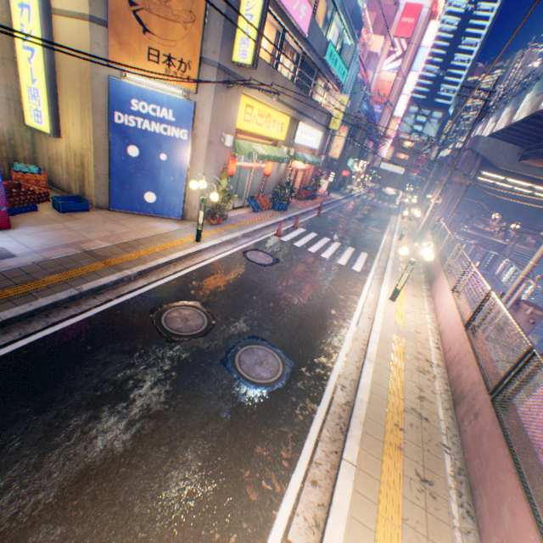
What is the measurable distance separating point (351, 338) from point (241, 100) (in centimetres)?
1048

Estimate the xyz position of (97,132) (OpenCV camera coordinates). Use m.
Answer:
(-5.95, -4.75, 9.30)

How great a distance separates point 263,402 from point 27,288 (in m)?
5.50

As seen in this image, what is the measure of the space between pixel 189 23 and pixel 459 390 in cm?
1257

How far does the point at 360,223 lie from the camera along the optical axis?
21719mm

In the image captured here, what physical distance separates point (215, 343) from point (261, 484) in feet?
9.34

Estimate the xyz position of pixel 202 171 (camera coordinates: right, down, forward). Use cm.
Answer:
(-279, -403, 1097)

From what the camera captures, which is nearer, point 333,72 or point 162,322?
point 162,322

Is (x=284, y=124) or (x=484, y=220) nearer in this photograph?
(x=284, y=124)

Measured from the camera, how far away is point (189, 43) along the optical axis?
8742mm

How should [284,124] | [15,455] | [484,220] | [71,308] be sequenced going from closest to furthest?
[15,455], [71,308], [284,124], [484,220]

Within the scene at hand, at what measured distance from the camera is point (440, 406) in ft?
19.1

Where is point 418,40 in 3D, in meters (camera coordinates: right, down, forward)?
(23.77, -37.34, 43.84)

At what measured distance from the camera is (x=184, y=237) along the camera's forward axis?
10180mm

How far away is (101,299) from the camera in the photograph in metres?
6.36

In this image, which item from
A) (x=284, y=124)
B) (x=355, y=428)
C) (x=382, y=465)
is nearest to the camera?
(x=382, y=465)

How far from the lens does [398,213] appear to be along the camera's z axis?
1252 inches

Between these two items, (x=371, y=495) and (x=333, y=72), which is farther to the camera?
(x=333, y=72)

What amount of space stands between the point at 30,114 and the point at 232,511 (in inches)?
540

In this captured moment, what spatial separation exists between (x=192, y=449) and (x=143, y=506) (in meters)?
0.84

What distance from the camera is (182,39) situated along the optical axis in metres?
8.64

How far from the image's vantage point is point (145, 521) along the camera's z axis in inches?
127

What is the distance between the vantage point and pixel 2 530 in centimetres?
287
